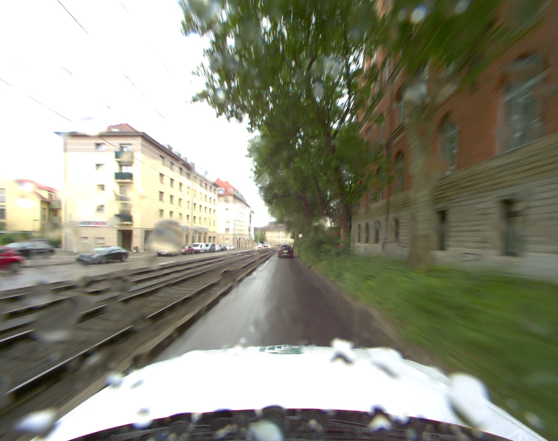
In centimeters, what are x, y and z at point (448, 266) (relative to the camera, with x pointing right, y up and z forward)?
(312, -84, 499)

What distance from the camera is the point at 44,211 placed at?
4819cm

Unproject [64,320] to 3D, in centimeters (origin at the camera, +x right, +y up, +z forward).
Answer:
(-466, -214, 571)

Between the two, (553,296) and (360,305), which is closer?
(553,296)

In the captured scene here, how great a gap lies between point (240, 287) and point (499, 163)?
32.0ft

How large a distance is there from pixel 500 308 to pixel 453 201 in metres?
9.77

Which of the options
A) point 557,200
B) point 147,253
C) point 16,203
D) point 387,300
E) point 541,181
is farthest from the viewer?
point 16,203

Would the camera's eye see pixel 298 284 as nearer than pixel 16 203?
Yes

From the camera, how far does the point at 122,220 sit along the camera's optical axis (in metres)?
35.8

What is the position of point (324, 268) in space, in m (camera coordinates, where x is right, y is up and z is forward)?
(2.19, -2.34, 13.23)

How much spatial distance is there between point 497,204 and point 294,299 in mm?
7786

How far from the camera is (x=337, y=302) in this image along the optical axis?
7.05m

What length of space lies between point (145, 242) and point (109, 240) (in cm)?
463

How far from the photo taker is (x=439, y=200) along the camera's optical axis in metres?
12.9

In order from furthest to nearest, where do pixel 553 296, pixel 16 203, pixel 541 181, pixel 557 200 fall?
pixel 16 203 → pixel 541 181 → pixel 557 200 → pixel 553 296

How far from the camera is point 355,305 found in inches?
253

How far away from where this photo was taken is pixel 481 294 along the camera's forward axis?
14.1 feet

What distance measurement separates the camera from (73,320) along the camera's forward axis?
5.30 m

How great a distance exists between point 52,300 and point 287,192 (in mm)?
27604

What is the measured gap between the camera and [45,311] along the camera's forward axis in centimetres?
647

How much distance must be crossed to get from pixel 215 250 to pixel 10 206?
33733 mm

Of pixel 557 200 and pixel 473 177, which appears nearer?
pixel 557 200

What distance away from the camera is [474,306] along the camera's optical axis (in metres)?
4.23
